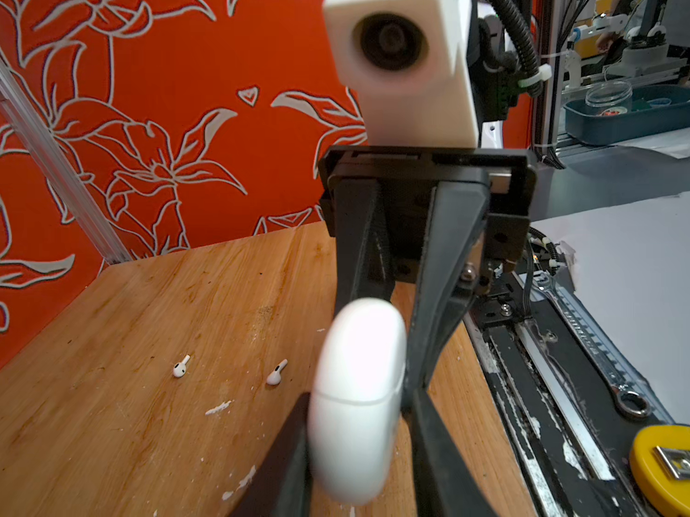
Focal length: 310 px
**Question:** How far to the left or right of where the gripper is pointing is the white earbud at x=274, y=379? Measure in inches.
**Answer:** Left by 3.8 inches

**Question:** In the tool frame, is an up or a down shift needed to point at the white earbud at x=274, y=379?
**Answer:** Down

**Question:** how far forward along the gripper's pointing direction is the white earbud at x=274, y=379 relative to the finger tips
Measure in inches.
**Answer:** Roughly 7.3 inches

